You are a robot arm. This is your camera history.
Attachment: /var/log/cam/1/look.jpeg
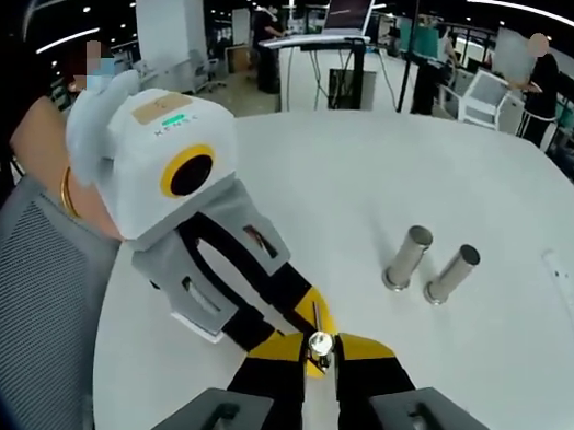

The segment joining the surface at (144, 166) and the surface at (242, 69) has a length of 184.1 inches.
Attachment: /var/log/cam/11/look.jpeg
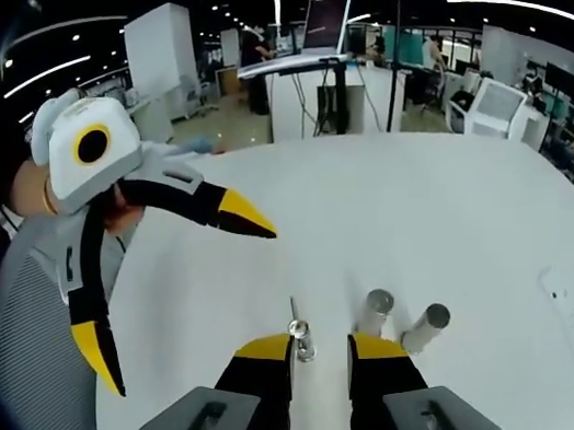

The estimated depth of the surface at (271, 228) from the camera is 6.8 inches.
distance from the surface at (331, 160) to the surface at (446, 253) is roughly 10.2 inches
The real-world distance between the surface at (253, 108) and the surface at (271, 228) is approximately 135.3 inches.
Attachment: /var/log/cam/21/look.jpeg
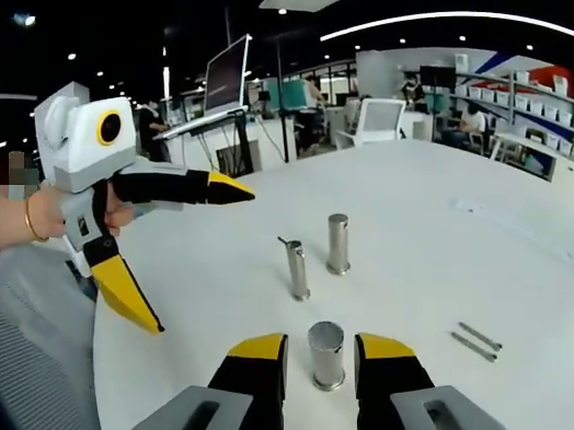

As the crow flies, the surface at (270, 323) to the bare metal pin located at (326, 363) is 3.6 inches.
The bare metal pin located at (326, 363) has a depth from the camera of 4.5 inches.
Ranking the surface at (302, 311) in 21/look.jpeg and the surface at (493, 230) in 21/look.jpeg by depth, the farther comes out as the surface at (493, 230) in 21/look.jpeg.
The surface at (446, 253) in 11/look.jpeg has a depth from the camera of 9.0 inches.
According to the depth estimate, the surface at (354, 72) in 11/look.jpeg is 63.1 inches from the camera.
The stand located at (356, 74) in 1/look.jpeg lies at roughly 26.9 inches from the camera.
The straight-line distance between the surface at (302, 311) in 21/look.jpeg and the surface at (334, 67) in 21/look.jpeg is 248.8 inches.
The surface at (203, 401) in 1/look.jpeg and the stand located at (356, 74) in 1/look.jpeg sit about 34.6 inches from each other.
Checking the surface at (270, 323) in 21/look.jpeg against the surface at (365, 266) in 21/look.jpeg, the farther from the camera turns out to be the surface at (365, 266) in 21/look.jpeg.
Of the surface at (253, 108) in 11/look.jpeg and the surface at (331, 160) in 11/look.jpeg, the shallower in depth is the surface at (331, 160) in 11/look.jpeg.
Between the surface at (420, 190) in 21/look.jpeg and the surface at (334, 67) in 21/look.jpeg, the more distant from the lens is the surface at (334, 67) in 21/look.jpeg.
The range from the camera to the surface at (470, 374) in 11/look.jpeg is 4.7 inches.
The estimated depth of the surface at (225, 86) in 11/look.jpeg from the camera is 154.1 inches.
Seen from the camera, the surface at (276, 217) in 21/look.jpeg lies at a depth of 14.8 inches.
